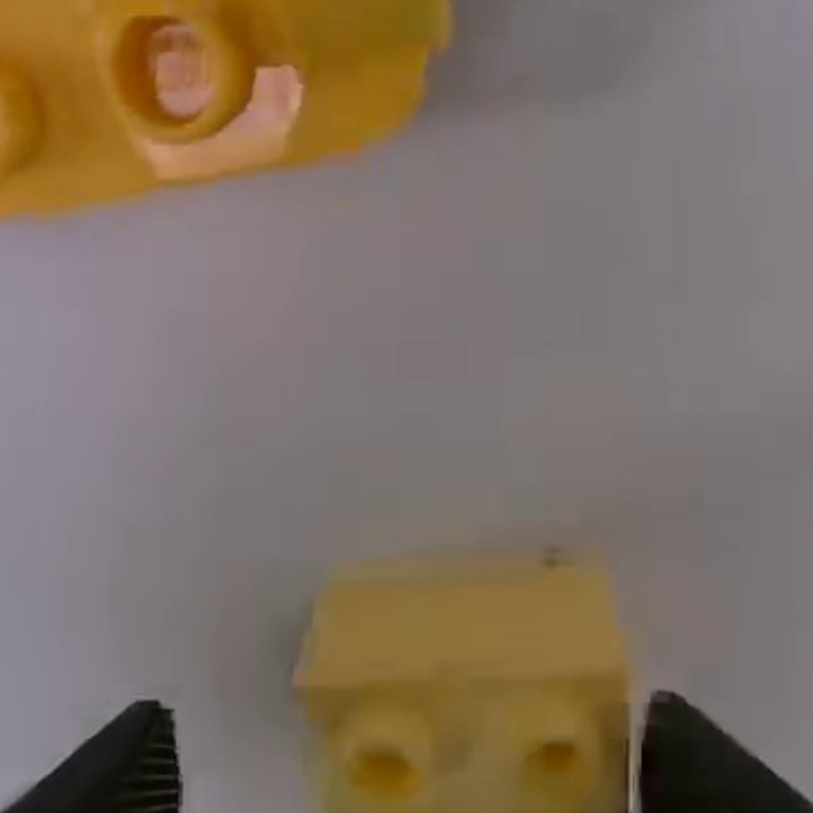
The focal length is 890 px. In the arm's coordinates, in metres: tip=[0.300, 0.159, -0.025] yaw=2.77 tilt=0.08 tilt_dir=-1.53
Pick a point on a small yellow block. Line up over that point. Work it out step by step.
Small yellow block: at (468, 653)
Going straight down, the gripper lands at: (406, 748)
Gap right in the image ~ 0.006 m
Gap up in the image ~ 0.015 m
Image right, in the arm's axes = (cos(yaw), sin(yaw)) = (cos(2.77), sin(2.77)) = (-0.932, 0.363)
Image up, in the arm's axes = (-sin(yaw), cos(yaw)) = (-0.363, -0.932)
Move = gap right * image right + gap up * image up = 0.006 * (-0.932, 0.363) + 0.015 * (-0.363, -0.932) = (-0.011, -0.012) m
New position = tip + move = (0.300, 0.159) + (-0.011, -0.012) = (0.289, 0.147) m
Length of the move = sqrt((-0.011)**2 + (-0.012)**2) = 0.016 m
Lined up before moving (within 0.02 m)? 0.016 < 0.02, so yes
